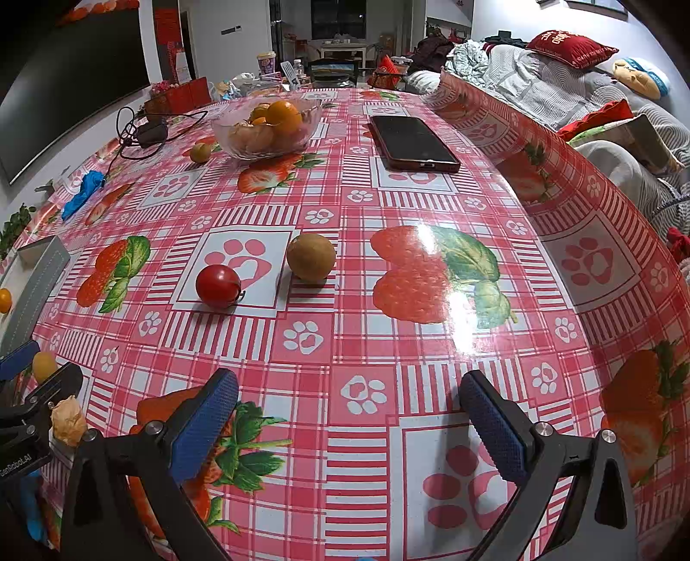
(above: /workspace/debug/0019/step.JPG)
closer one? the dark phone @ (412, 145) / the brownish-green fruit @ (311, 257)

the brownish-green fruit

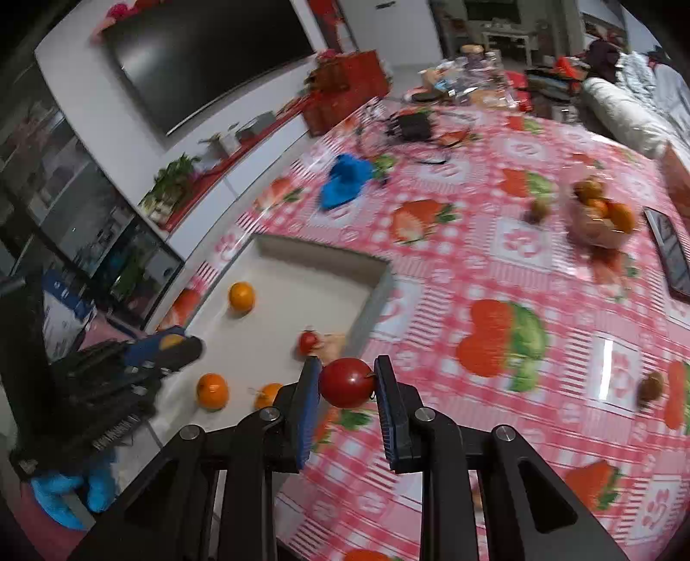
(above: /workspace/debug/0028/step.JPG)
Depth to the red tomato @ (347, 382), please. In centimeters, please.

around 10.7 centimetres

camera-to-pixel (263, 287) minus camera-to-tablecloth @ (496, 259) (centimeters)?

around 7.7 centimetres

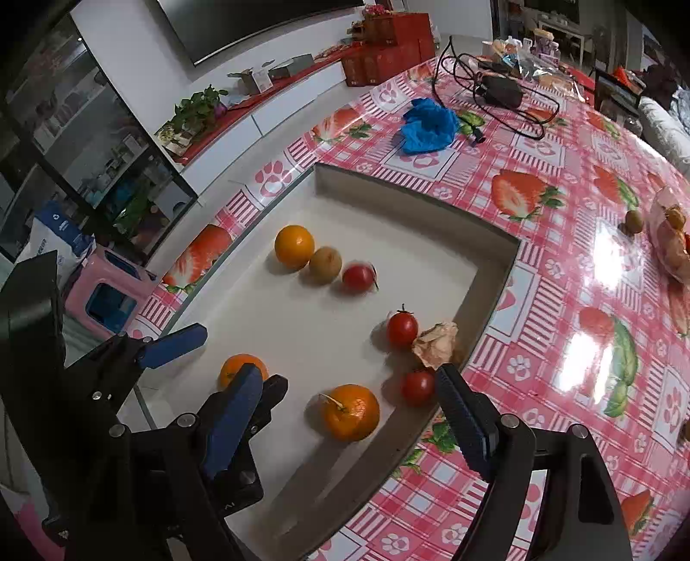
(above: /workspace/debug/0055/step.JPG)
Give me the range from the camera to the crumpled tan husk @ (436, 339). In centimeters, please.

around 15.2 centimetres

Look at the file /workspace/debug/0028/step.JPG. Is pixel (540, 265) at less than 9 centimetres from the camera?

no

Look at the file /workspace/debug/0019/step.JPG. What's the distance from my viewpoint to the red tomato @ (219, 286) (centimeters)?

around 12.1 centimetres

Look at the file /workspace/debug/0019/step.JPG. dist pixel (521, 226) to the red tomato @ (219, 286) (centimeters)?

around 22.1 centimetres

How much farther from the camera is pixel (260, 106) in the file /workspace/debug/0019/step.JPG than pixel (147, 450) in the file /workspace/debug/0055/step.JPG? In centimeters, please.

18.7 centimetres

